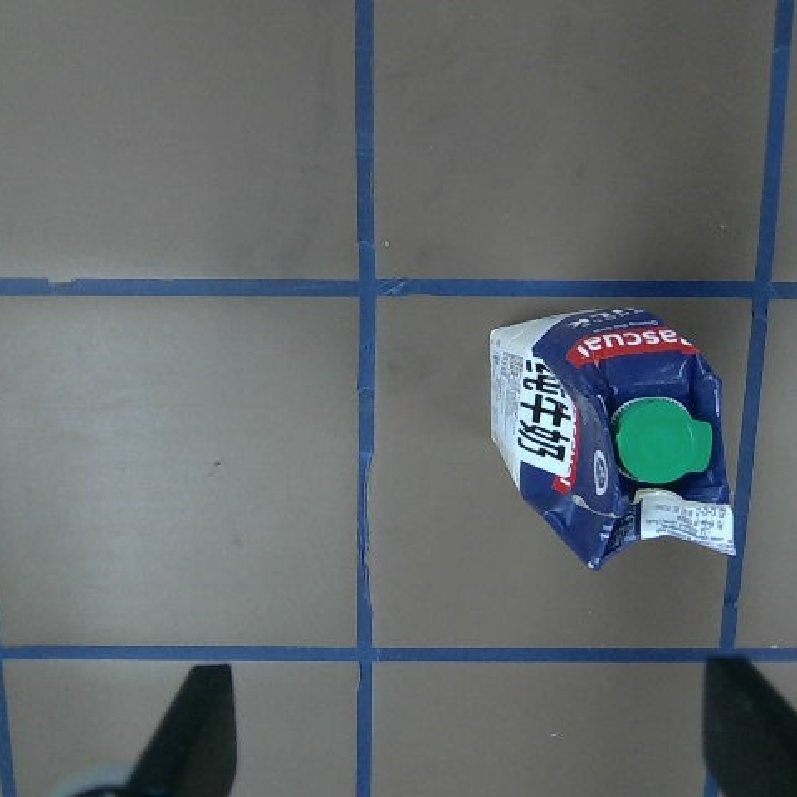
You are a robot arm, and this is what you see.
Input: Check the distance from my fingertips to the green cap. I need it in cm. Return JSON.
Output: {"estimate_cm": 15.6}
